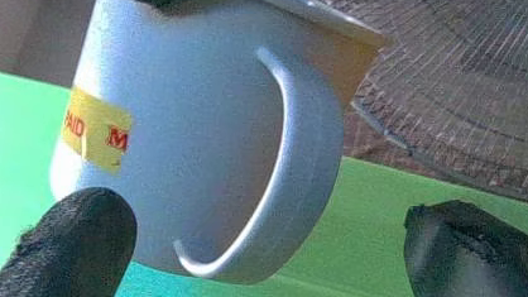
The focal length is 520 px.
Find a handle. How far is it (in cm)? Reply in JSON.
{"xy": [291, 206], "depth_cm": 10.7}
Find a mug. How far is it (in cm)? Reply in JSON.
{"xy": [204, 113], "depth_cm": 13.0}
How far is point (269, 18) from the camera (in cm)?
12.2
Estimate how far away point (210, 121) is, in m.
0.13
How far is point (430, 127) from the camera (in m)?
0.44
